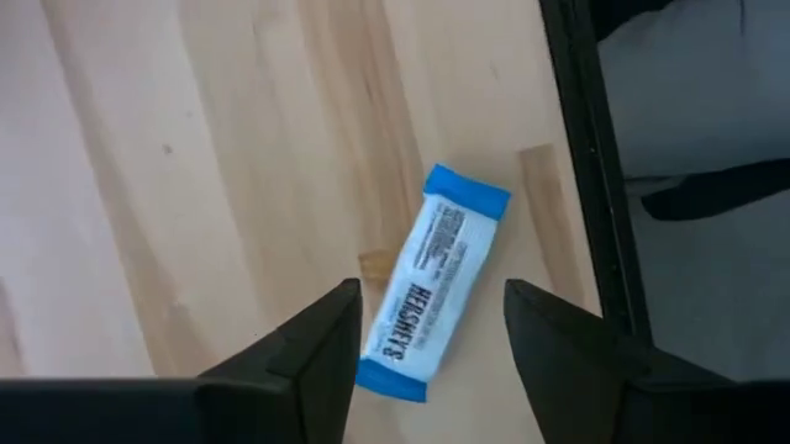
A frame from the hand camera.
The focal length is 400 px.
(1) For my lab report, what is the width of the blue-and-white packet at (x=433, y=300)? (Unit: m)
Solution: 0.030 m
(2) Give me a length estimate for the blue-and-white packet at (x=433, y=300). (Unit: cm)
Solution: 9.0 cm
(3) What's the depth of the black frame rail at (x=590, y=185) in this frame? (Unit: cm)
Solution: 16.8 cm
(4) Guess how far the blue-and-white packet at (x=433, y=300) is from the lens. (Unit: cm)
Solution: 15.3 cm
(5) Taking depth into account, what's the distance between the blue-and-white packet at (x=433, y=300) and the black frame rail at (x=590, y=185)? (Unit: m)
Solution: 0.083 m
